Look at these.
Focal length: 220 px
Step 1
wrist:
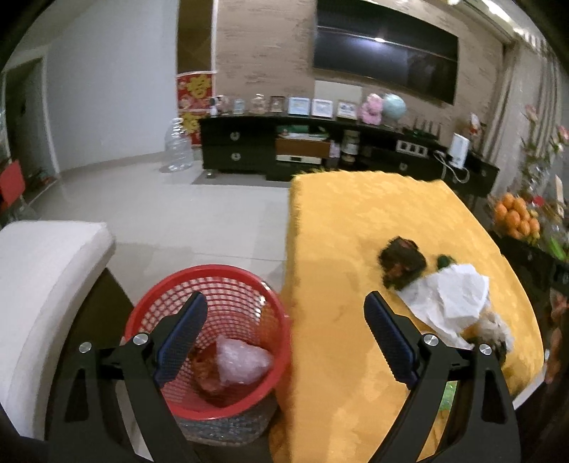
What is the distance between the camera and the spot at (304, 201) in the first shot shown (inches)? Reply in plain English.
The z-distance from the camera to the spot at (304, 201) in the first shot shown is 18.6 inches.

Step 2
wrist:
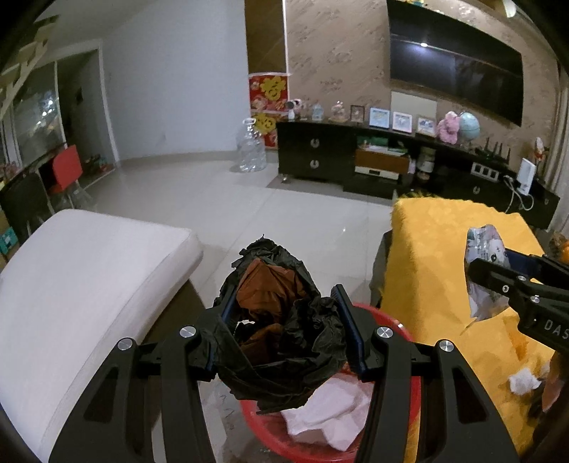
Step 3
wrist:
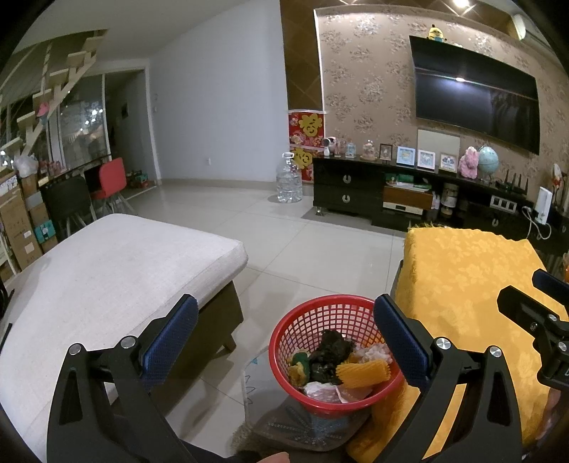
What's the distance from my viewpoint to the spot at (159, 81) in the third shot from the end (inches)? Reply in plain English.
The spot at (159, 81) in the third shot from the end sits 52.3 inches from the camera.

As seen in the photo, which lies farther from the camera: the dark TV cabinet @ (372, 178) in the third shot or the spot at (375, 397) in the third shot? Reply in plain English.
Depth comparison of the dark TV cabinet @ (372, 178) in the third shot and the spot at (375, 397) in the third shot: the farther is the dark TV cabinet @ (372, 178) in the third shot.

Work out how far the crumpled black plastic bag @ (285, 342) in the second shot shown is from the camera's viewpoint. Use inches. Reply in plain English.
The z-distance from the camera to the crumpled black plastic bag @ (285, 342) in the second shot shown is 3.1 inches.

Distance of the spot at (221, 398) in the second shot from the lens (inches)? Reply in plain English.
The distance between the camera and the spot at (221, 398) in the second shot comes out to 12.1 inches.

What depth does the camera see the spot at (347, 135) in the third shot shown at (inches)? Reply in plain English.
The spot at (347, 135) in the third shot shown is at a depth of 65.3 inches.

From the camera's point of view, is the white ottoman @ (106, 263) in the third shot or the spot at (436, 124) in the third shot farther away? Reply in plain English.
Seen from the camera, of the spot at (436, 124) in the third shot and the white ottoman @ (106, 263) in the third shot the further one is the spot at (436, 124) in the third shot.

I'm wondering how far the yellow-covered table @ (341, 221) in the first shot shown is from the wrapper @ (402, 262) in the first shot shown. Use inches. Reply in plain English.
Going straight from the wrapper @ (402, 262) in the first shot shown to the yellow-covered table @ (341, 221) in the first shot shown covers 6.7 inches.

